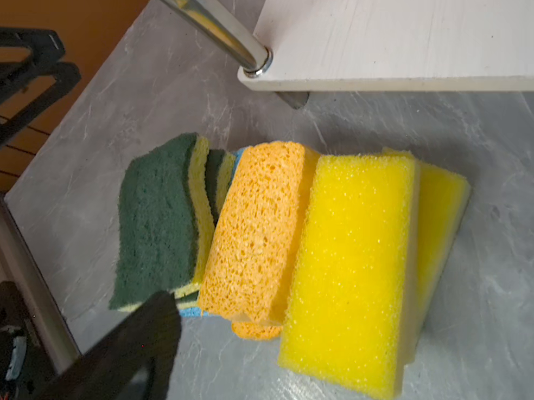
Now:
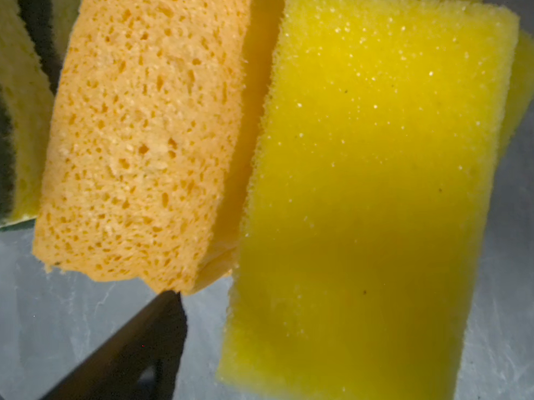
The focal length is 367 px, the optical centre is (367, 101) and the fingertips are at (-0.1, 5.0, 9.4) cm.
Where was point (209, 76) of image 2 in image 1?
[283, 204]
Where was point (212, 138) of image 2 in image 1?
[283, 234]
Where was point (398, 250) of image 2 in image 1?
[363, 277]
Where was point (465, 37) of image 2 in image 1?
[388, 171]
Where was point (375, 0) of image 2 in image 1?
[352, 161]
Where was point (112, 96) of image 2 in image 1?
[241, 220]
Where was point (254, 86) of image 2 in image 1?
[302, 206]
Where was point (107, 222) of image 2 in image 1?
[232, 284]
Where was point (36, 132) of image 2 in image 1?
[206, 241]
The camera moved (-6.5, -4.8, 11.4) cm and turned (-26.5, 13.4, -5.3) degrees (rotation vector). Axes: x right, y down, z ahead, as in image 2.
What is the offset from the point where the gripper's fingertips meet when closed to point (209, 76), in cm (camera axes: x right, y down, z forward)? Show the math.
In image 1: (283, 204)
Lens distortion: small, but non-square pixels can throw off triangulation
Depth by eye ≈ 11.6 cm
Right of the camera = (x − centre x) × depth / focal length = (209 − 367) × 11.6 / 367 = -5.0 cm
Down from the camera = (y − centre y) × depth / focal length = (76 − 101) × 11.6 / 367 = -0.8 cm
Offset = (right, down, depth) − fingertips = (-5.0, -0.8, 11.6) − (-0.1, 5.0, 9.4) = (-4.9, -5.8, 2.2) cm
Would closing now pinch that exact spot? no
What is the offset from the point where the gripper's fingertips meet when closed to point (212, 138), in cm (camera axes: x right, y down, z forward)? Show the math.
In image 1: (283, 234)
Lens distortion: small, but non-square pixels can throw off triangulation
Depth by eye ≈ 11.4 cm
Right of the camera = (x − centre x) × depth / focal length = (212 − 367) × 11.4 / 367 = -4.8 cm
Down from the camera = (y − centre y) × depth / focal length = (138 − 101) × 11.4 / 367 = 1.1 cm
Offset = (right, down, depth) − fingertips = (-4.8, 1.1, 11.4) − (-0.1, 5.0, 9.4) = (-4.7, -3.9, 2.0) cm
Would closing now pinch that exact spot? no
